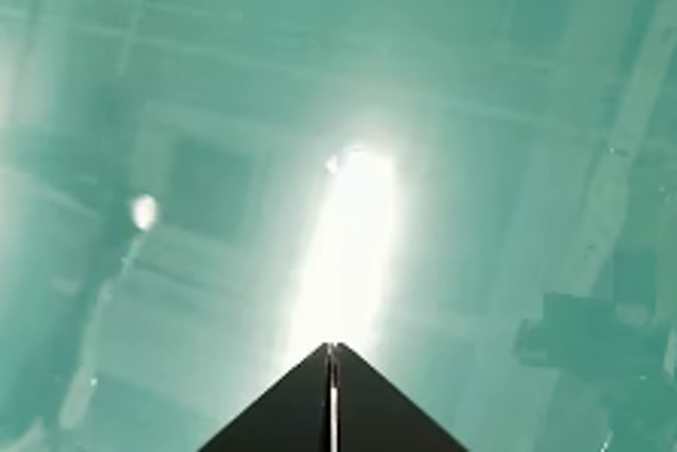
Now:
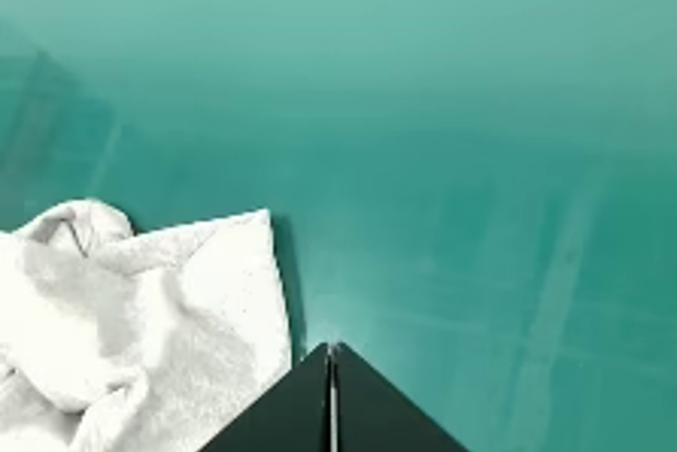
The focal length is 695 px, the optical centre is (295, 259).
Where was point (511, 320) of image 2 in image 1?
[573, 144]
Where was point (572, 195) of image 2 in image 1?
out of view
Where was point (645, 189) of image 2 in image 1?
out of view
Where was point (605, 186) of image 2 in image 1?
out of view
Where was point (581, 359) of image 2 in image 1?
[659, 193]
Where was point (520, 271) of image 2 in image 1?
[590, 81]
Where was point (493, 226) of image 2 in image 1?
[558, 20]
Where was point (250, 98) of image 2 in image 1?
out of view
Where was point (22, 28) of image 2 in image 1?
out of view
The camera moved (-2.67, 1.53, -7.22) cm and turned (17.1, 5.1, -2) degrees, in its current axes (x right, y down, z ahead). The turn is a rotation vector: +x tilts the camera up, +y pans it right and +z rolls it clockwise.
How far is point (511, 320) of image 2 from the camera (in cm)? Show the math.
Match in image 1: (573, 144)
Lens distortion: small
Without the rotation = (573, 144) rotated by (-17.1, -5.1, 2) degrees = (503, 362)
Shift in y = 362 - 320 = 42 px
Pixels from centre = 362 - 259 = 103 px
Depth = (focal length * move down - pixels from centre * move ahead) / shift = (695 * 1.53 - 103 * (-7.22)) / 42 = (1063.35 - (-743.66)) / 42 = 1807.01 / 42 = 43.0 cm
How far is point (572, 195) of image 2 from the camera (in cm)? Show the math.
Match in image 1: out of view, so can't triangulate
Estimated depth ≈ 43.7 cm
